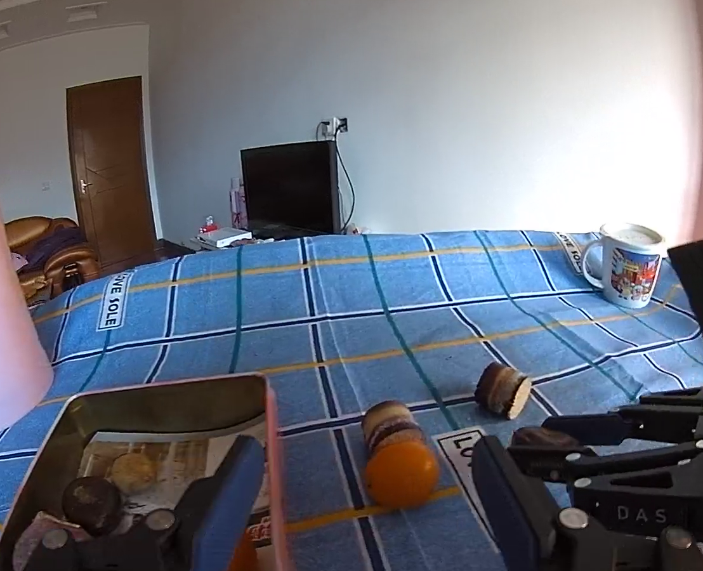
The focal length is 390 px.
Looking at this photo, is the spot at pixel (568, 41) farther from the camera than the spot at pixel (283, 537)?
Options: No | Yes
Yes
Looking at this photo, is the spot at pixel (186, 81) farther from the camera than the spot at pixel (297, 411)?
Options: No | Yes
Yes
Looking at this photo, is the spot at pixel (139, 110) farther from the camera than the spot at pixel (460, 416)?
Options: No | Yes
Yes
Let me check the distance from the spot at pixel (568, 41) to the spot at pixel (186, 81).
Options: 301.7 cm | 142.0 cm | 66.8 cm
301.7 cm
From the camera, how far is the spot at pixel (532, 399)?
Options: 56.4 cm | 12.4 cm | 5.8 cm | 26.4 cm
26.4 cm
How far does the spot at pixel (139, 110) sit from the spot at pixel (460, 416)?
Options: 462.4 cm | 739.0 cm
462.4 cm
